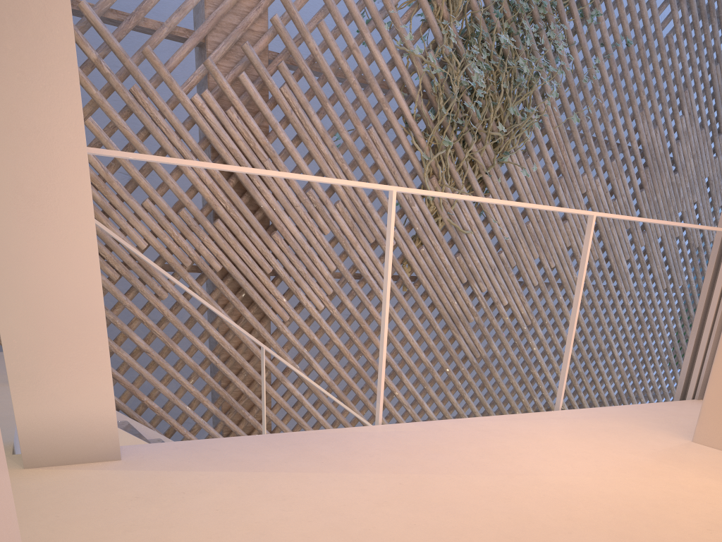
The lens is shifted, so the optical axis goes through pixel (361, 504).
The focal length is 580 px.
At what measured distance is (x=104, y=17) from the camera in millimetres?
1951

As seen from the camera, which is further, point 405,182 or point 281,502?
point 405,182

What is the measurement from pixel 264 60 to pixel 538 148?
3.06m

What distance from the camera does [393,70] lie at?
3.83 metres

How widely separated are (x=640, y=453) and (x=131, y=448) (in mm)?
1024

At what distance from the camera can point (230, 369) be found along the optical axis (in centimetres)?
259

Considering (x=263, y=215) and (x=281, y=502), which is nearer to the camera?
(x=281, y=502)

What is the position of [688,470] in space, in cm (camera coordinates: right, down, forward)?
(64, -7, 113)

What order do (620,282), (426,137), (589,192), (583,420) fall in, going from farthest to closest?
(620,282)
(589,192)
(426,137)
(583,420)

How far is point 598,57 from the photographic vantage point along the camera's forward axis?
3027mm

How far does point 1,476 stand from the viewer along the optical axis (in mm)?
323

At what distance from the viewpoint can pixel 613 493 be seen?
0.98 m

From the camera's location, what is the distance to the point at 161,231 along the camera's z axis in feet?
7.12

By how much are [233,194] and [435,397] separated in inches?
56.7

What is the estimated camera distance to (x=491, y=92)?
8.98 ft

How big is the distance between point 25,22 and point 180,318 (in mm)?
3152

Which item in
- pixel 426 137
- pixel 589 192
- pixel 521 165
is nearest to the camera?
pixel 426 137

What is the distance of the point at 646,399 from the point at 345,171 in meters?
3.08

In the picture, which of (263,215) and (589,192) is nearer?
(263,215)

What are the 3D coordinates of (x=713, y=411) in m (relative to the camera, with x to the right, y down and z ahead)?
(0.78, -0.20, 1.28)

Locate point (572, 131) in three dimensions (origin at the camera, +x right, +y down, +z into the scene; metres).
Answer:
(1.13, -1.99, 3.11)

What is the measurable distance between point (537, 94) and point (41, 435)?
3.08 metres

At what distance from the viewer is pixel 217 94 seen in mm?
2167
